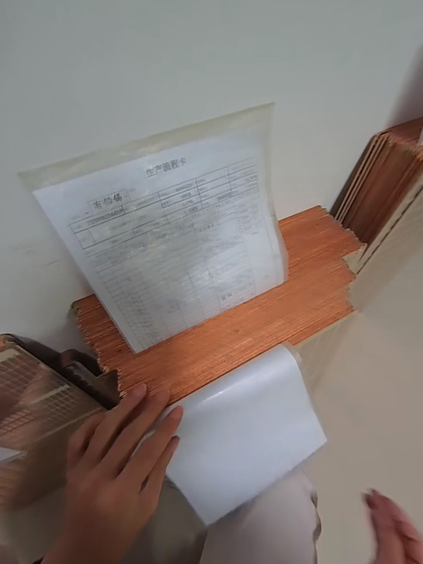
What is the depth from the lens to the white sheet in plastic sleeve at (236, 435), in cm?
31.5
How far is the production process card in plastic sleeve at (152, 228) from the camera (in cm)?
25.1
